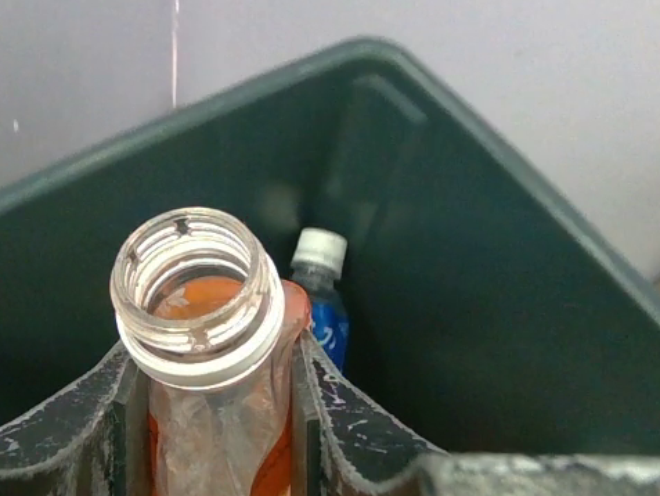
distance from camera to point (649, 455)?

26.7 cm.

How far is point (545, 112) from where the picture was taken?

53.5 cm.

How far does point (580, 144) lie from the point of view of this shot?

54.8 cm.

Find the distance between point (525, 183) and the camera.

26.1 cm.

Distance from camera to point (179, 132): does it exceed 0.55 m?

No.

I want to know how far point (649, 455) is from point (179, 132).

24.0 cm.

